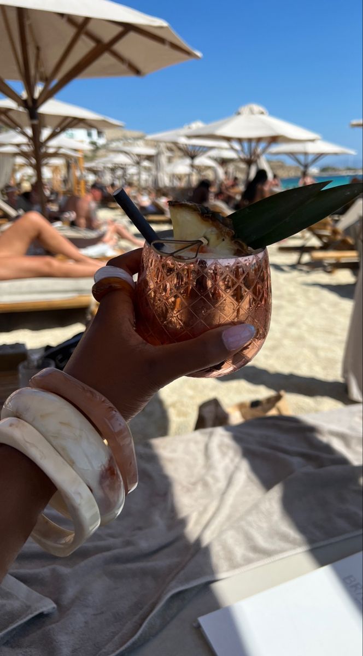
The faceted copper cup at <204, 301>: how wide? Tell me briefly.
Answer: 3.5 inches wide.
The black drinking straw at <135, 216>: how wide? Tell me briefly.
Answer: 0.4 inches wide.
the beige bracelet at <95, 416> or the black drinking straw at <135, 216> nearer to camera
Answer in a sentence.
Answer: The beige bracelet is the nearer one.
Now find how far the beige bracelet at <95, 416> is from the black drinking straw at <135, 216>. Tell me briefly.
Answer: Around 6.2 inches.
